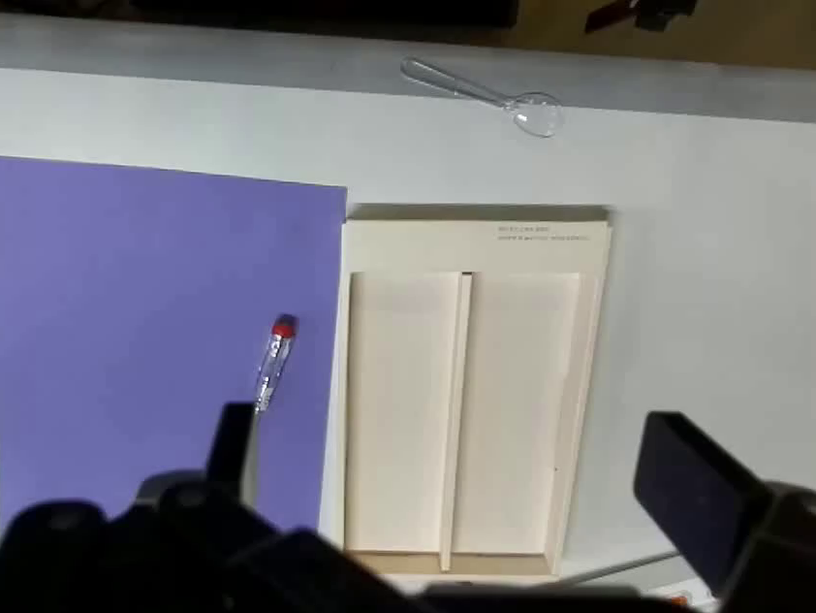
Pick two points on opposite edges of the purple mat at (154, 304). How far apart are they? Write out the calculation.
True size ≈ 24.0 cm
Edge pixels: (144, 477), (163, 171)
Size in the image = √((163 − 144)² + (477 − 171)²) = 307 px
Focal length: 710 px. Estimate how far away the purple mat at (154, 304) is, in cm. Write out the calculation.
Depth = focal length × true size / size in the image = 710 × 24.0 / 307 = 55.5 cm
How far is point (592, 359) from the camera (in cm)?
52.3
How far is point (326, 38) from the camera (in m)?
0.477
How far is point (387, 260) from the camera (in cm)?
49.6
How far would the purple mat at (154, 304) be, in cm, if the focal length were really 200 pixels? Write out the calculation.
Depth = focal length × true size / size in the image = 200 × 24.0 / 307 = 15.6 cm
